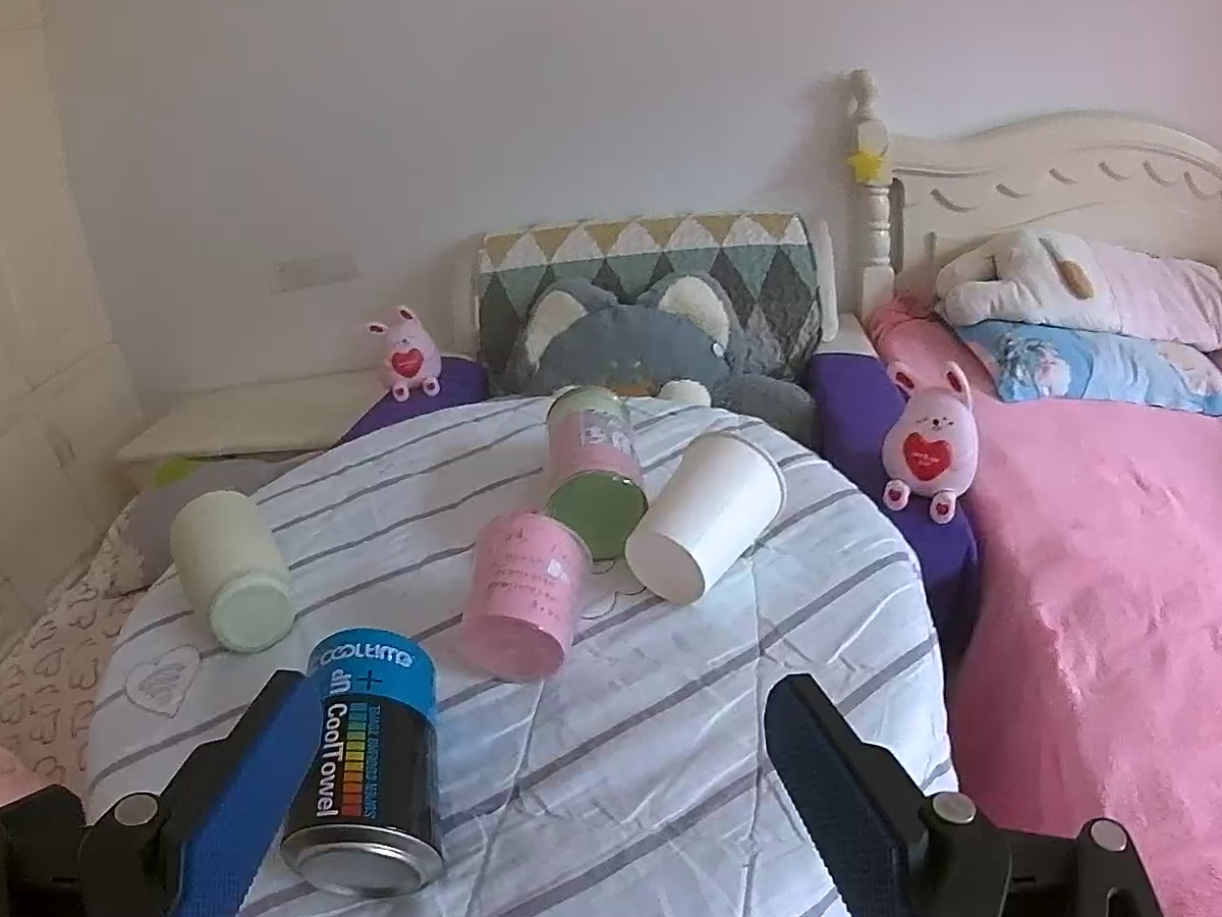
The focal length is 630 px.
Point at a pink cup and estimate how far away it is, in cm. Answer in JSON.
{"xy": [531, 562], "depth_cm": 31.3}
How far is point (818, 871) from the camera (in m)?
0.20
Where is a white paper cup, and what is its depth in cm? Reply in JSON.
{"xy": [723, 493], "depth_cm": 34.0}
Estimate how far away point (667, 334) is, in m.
1.00
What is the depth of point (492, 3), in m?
1.01
